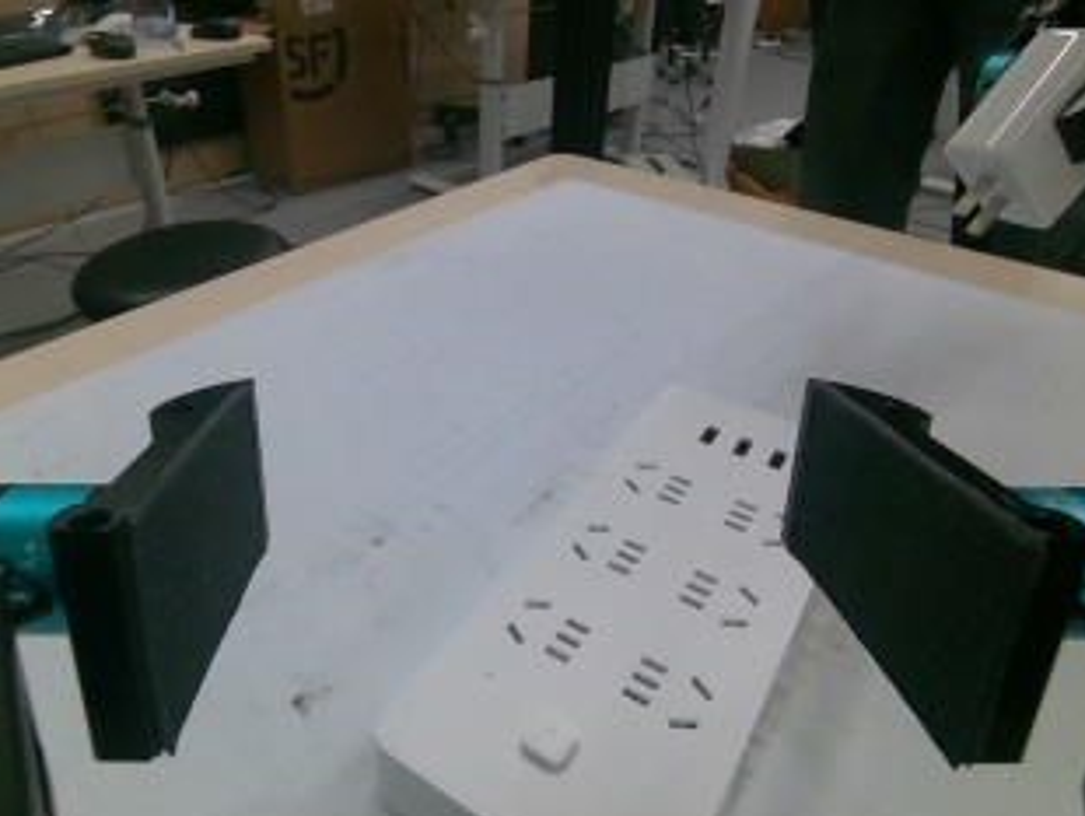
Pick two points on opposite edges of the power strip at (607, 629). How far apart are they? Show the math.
Actual span ~ 8.5 cm
Edge pixels: (525, 558), (739, 744)
Span in the image = sqrt((739 - 525)**2 + (744 - 558)**2) = 284 px
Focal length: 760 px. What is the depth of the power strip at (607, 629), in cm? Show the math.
Distance from the camera = focal length * actual span / span in the image = 760 * 8.5 / 284 = 22.7 cm
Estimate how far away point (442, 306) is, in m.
0.47
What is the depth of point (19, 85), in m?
1.18
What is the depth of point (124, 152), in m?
1.77
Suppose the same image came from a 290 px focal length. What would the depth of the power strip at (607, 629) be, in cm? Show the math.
Distance from the camera = focal length * actual span / span in the image = 290 * 8.5 / 284 = 8.7 cm
